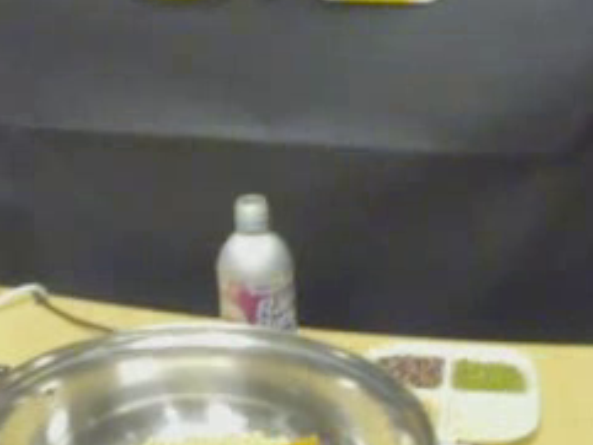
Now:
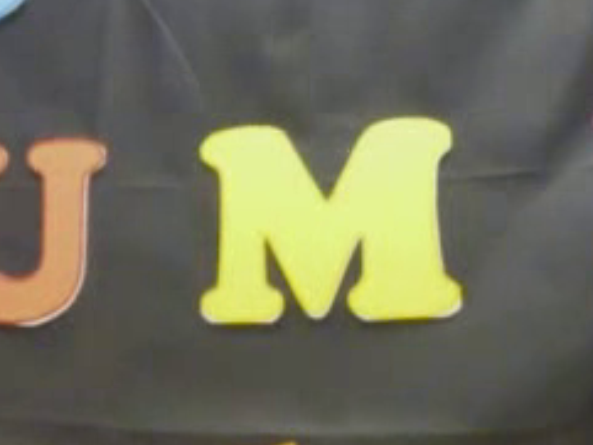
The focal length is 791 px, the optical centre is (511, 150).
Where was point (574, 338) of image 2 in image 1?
[577, 45]
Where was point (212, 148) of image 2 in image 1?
out of view
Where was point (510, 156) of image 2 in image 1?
out of view
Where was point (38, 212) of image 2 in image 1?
out of view
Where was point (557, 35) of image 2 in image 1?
out of view
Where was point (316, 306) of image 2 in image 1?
out of view
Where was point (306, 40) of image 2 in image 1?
out of view
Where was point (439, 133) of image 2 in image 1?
out of view
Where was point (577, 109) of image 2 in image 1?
out of view
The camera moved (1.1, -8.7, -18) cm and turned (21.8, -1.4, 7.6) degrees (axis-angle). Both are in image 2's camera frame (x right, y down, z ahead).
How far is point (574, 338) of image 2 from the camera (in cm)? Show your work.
Same point in image 1: (577, 45)
Lens distortion: too large to triangulate
Depth ≈ 100.3 cm
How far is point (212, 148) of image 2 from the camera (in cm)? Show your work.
Same point in image 1: out of view, so can't triangulate
Depth ≈ 106.7 cm
